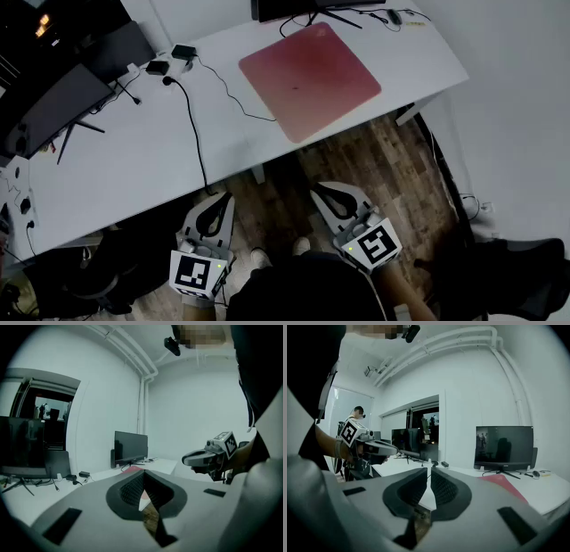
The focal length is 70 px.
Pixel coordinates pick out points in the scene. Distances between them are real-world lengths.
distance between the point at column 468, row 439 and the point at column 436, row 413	0.734 metres
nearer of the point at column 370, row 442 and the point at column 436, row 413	The point at column 370, row 442
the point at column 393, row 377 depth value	1.794 metres
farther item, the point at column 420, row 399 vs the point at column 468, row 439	The point at column 420, row 399
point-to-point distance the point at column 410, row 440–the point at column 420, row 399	0.769 metres
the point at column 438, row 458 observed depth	0.981 metres
